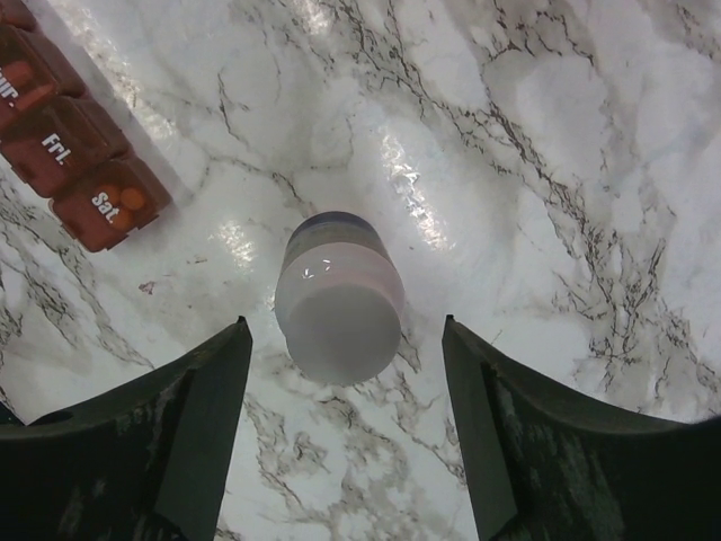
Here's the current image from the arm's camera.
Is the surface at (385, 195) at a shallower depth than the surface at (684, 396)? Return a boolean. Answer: true
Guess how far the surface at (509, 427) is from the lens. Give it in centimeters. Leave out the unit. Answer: 8.2
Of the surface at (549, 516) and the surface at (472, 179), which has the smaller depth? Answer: surface at (549, 516)
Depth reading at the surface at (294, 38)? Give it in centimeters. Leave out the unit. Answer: 19.4
